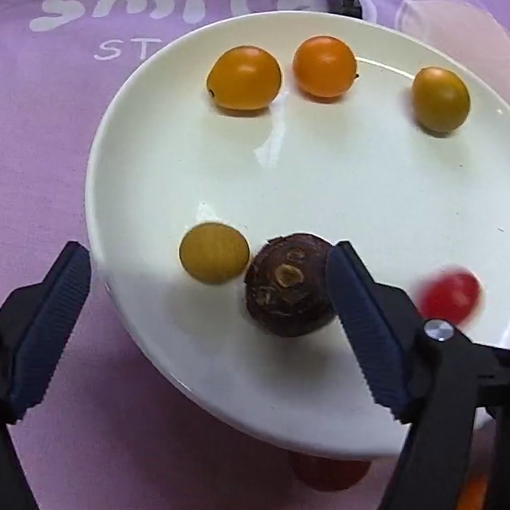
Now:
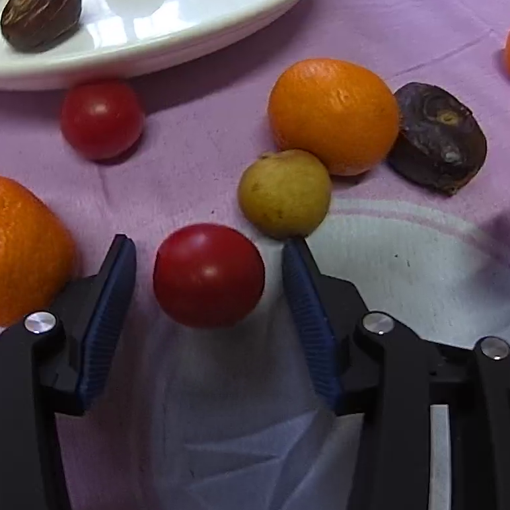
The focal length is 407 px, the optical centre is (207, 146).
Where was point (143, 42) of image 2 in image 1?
hidden
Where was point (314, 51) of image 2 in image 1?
hidden
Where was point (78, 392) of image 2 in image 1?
on the gripper
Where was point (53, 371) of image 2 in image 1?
on the gripper
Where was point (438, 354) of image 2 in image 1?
on the gripper
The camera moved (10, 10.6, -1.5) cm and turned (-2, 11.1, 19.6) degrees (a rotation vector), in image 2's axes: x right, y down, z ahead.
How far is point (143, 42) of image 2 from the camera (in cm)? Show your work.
Same point in image 1: hidden, so can't triangulate
Depth by eye ≈ 12.9 cm
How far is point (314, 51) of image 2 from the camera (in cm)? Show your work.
Same point in image 1: hidden, so can't triangulate
Depth by eye ≈ 18.4 cm
